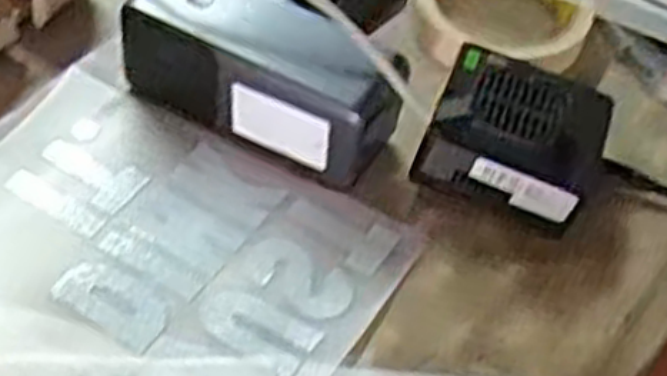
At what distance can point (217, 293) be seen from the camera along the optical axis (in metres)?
0.41

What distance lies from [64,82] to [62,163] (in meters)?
0.05

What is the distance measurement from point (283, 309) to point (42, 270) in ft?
0.34

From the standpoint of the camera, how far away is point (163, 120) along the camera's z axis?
18.58 inches

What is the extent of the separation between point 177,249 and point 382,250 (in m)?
0.09

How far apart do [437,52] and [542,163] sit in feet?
0.37

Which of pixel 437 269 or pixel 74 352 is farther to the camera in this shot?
pixel 437 269

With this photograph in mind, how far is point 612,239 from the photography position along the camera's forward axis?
0.46 m

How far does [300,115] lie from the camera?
0.43m

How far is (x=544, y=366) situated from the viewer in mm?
412

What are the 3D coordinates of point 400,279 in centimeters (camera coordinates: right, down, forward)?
(2.9, 4.0, 42.8)

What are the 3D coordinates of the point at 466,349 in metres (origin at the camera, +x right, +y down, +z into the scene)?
(0.056, 0.068, 0.411)

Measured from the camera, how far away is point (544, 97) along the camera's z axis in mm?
445

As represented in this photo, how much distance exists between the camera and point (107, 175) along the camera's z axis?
446mm

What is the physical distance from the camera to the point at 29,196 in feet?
1.42

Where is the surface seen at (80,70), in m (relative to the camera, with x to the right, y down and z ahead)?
(-0.127, -0.058, 0.484)

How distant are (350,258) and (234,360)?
76 millimetres

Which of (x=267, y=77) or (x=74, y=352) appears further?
(x=267, y=77)

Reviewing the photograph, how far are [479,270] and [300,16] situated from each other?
13.8cm

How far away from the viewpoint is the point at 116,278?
16.12 inches
